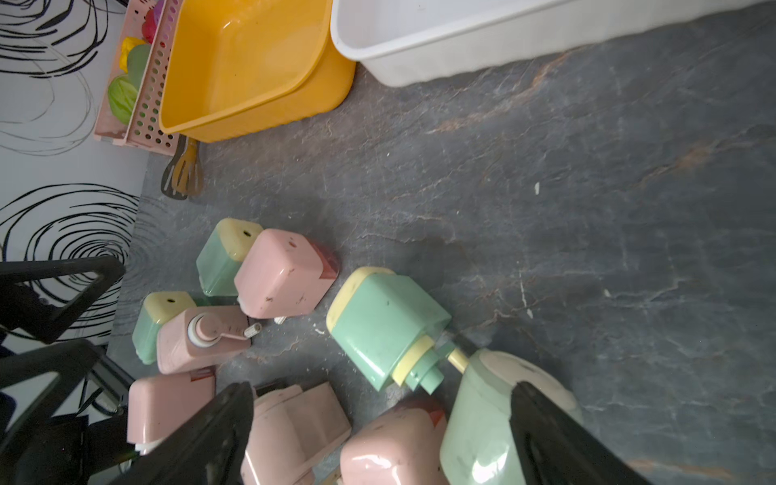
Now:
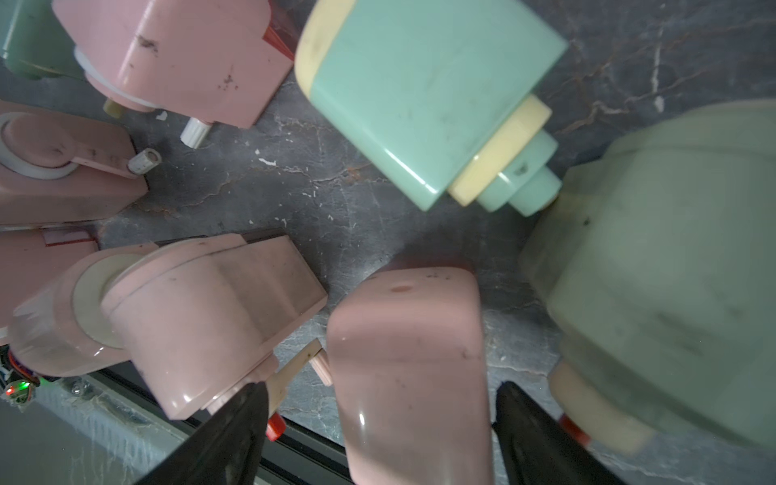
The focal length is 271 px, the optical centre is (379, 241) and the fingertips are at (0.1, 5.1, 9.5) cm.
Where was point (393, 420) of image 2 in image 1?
out of view
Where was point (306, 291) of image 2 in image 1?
[336, 424]
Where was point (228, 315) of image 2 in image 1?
[289, 442]
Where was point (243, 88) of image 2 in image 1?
[308, 299]
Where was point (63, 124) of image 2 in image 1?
[219, 314]
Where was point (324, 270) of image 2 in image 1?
[350, 408]
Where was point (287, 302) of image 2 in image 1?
[322, 432]
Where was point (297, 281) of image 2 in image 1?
[330, 417]
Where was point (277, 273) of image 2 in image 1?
[318, 411]
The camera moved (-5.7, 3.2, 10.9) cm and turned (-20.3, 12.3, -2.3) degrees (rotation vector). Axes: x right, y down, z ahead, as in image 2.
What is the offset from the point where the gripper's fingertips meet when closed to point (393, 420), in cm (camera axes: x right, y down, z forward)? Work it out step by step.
Match in image 1: out of view, so can't triangulate
Depth by eye ≈ 8.4 cm
Right of the camera ≈ 0.4 cm
Down from the camera ≈ 5.2 cm
Offset = (right, down, depth) − fingertips = (0.4, 5.2, 8.4) − (0.1, 5.1, 9.5) = (0.3, 0.1, -1.1) cm
Would the fingertips close on that exact spot? yes
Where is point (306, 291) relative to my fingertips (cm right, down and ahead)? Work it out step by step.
Match in image 1: (336, 424)
Lens distortion: small
Corrected for the turn = (336, 424) rotated by (20.3, -12.3, 2.3) degrees = (279, 310)
Shift in x = 279 − 306 = -27 px
Pixels from centre = 279 − 379 = -100 px
Depth = (focal length × move right − pixels from centre × move ahead) ÷ shift = (271 × (-5.7) − (-100) × 10.9) ÷ (-27) = (-1544.7 − (-1090)) ÷ (-27) = -454.7 ÷ (-27) = 16.8 cm
Right of the camera ≈ -4.5 cm
Down from the camera ≈ 2.9 cm
Offset = (right, down, depth) − fingertips = (-4.5, 2.9, 16.8) − (0.1, 5.1, 9.5) = (-4.6, -2.2, 7.3) cm
Would the fingertips close on that exact spot? no
